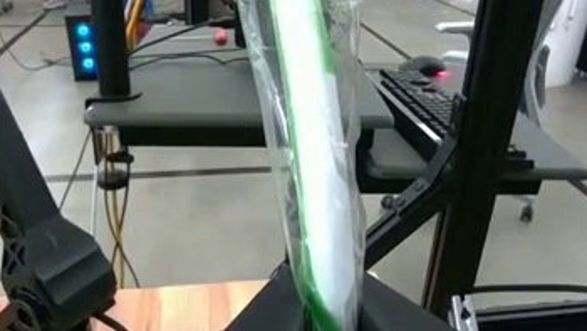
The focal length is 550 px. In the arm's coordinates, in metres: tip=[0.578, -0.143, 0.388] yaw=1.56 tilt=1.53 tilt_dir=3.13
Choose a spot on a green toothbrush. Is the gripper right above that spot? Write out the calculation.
Green toothbrush: at (312, 141)
Going straight down, the gripper lands at: (326, 291)
Gap right in the picture ≈ -0.006 m
Gap up in the picture ≈ -0.003 m
Picture right, in the arm's axes = (cos(yaw), sin(yaw)) = (cos(1.56), sin(1.56)) = (0.011, 1.000)
Picture up, in the arm's axes = (-sin(yaw), cos(yaw)) = (-1.000, 0.011)
Move = gap right × picture right + gap up × picture up = -0.006 × (0.011, 1.000) + (-0.003) × (-1.000, 0.011) = (0.003, -0.006) m
Target = tip + move = (0.578, -0.143) + (0.003, -0.006) = (0.581, -0.149) m
Distance to move = √(0.003² + (-0.006)²) = 0.007 m
Lined up (within 0.02 m)? 0.007 < 0.02, so yes
